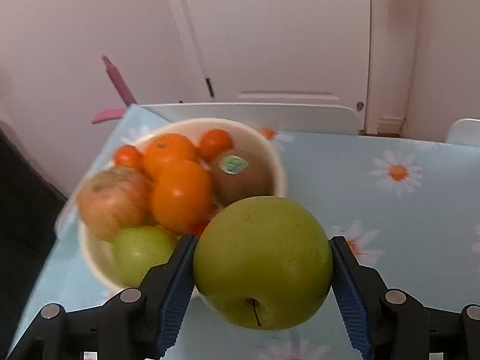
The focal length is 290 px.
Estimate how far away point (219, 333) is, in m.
0.187
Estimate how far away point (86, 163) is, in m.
0.750
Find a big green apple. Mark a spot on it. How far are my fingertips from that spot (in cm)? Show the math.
Where the fingertips would meet: pixel (264, 242), depth ~ 13.1 cm
Big green apple: pixel (262, 258), depth ~ 8.6 cm
Forward = object depth - fingertip depth = 8.6 - 13.1 = -4.5 cm
Right of the fingertips ~ -0.1 cm
Down from the fingertips ~ -0.7 cm
Distance = sqrt(forward**2 + right**2 + down**2) = sqrt((-4.5)**2 + (-0.1)**2 + (-0.7)**2) = 4.6 cm
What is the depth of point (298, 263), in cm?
8.8
